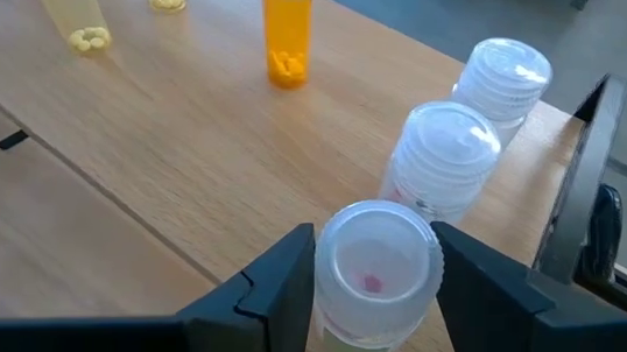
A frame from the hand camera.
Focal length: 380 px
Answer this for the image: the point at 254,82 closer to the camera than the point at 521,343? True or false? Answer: False.
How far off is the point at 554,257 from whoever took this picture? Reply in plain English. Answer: The camera is 12.5 centimetres from the point at 554,257.
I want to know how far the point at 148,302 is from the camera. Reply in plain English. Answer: Roughly 28.6 centimetres.
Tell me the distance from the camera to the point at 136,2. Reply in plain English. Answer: The point at 136,2 sits about 25.4 centimetres away.
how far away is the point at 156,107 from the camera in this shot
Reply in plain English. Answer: It's 20.1 centimetres away.
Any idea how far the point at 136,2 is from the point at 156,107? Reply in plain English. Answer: Around 10.1 centimetres, point to point.
